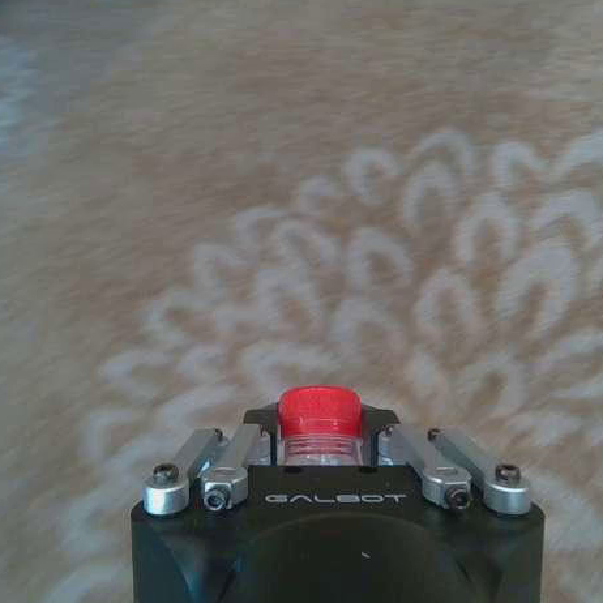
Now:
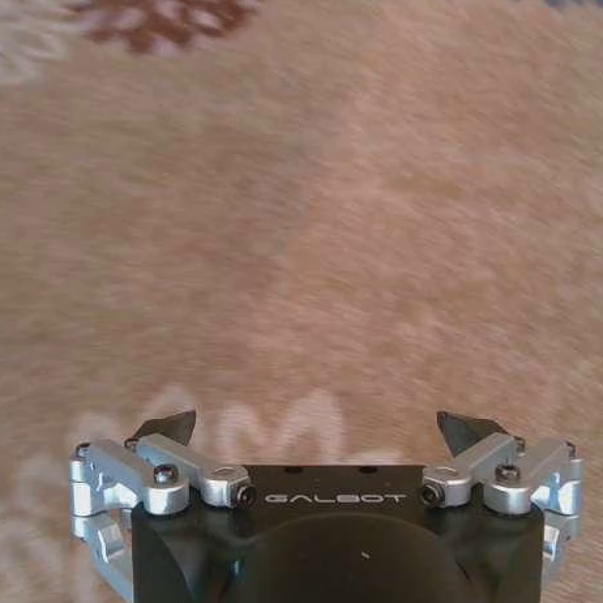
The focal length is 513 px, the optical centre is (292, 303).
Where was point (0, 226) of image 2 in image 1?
[284, 29]
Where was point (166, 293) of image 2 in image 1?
[437, 63]
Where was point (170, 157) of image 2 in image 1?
out of view
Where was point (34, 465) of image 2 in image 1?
[312, 184]
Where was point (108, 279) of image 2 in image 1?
[381, 57]
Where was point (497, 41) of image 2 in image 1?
out of view
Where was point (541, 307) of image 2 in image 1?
out of view
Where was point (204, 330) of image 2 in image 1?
[476, 87]
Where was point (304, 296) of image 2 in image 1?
[587, 57]
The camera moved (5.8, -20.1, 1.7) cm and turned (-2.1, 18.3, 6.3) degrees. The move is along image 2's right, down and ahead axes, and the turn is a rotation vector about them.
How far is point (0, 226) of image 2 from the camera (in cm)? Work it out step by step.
Match in image 1: (284, 29)
Lens distortion: small
Without the rotation = (284, 29) rotated by (2.1, -18.3, -6.3) degrees = (77, -4)
Disparity in y = -4 − 226 = -230 px
Pixels from centre = -4 − 303 = -307 px
Depth = (focal length × move down − pixels from centre × move ahead) / disparity = (513 × (-20.1) − (-307) × 1.7) / (-230) = (-10311.3 − (-521.9)) / (-230) = -9789.4 / (-230) = 42.6 cm
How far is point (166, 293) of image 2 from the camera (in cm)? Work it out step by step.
Match in image 1: (437, 63)
Lens distortion: small
Without the rotation = (437, 63) rotated by (2.1, -18.3, -6.3) degrees = (243, 42)
Disparity in y = 42 − 293 = -251 px
Pixels from centre = 42 − 303 = -261 px
Depth = (focal length × move down − pixels from centre × move ahead) / disparity = (513 × (-20.1) − (-261) × 1.7) / (-251) = (-10311.3 − (-443.7)) / (-251) = -9867.6 / (-251) = 39.3 cm
